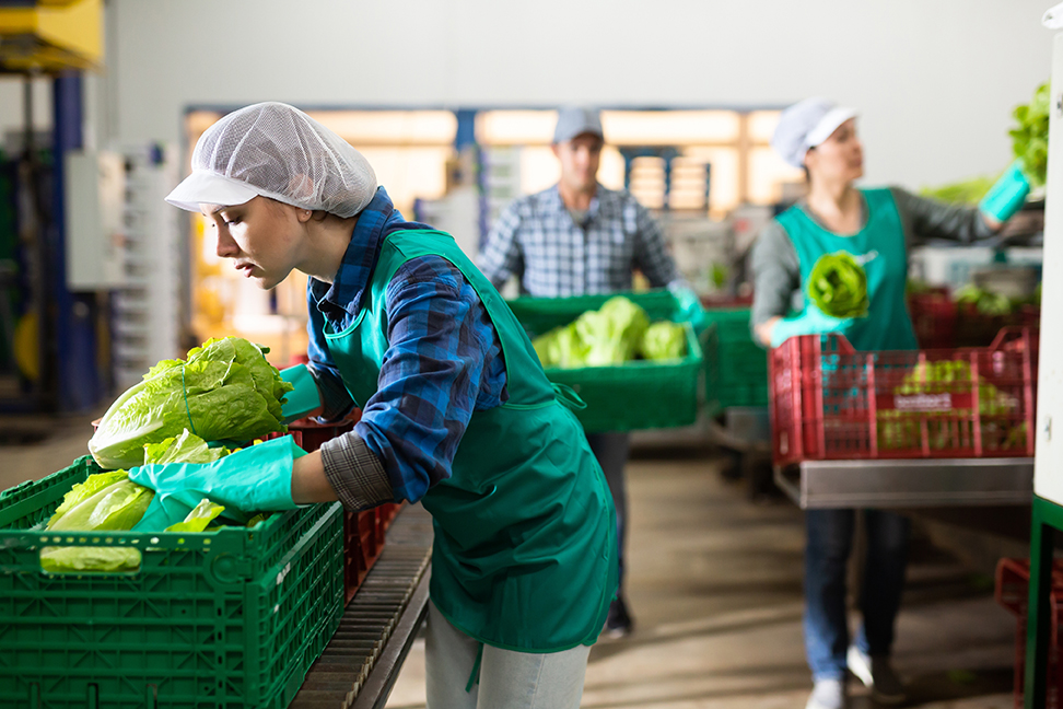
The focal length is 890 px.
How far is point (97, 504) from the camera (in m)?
1.16
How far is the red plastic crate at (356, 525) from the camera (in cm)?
168.3
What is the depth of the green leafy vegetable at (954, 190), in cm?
411.7
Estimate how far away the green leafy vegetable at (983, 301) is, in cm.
412.5
